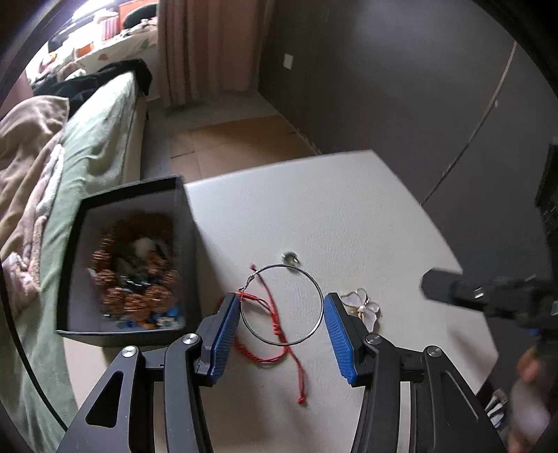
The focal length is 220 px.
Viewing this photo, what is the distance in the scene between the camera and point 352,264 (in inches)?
7.53

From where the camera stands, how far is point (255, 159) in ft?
3.002

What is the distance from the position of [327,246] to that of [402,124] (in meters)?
0.590

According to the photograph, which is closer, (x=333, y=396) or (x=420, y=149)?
(x=333, y=396)

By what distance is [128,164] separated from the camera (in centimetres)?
51.6

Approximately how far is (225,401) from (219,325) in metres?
0.088

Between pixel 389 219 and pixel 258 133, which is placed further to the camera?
pixel 258 133

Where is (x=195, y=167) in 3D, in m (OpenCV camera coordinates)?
(-0.376, -0.330, 0.854)

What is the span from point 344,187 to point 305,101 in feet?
3.069

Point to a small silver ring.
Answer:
[289, 258]

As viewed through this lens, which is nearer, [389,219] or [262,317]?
[262,317]

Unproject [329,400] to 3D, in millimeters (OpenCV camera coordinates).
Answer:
(37, 121, 128)

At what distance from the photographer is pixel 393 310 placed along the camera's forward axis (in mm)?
171

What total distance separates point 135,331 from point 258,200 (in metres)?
0.166

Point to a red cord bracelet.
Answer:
(276, 328)

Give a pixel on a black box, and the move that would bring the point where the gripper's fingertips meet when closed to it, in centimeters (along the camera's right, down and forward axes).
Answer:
[129, 335], offset (-8.2, 1.6, -4.3)

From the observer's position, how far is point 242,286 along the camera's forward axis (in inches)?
6.69

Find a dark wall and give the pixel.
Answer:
(401, 70)

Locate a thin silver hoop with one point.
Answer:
[319, 291]

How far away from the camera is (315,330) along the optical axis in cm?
15.7

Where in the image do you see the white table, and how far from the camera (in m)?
(331, 209), 0.221 m

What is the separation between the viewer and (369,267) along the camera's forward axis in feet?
0.628

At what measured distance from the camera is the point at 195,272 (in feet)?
0.540
